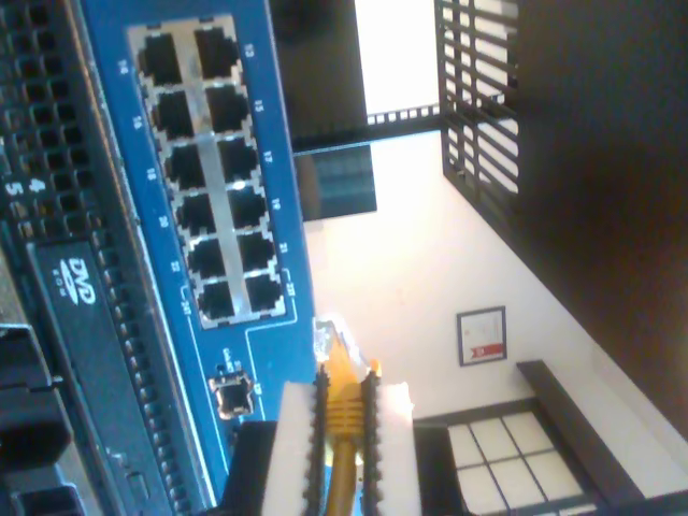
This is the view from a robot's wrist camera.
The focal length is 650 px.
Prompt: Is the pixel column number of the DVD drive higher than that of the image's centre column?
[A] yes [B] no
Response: [B]

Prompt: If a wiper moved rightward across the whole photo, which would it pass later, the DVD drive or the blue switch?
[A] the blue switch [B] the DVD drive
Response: [A]

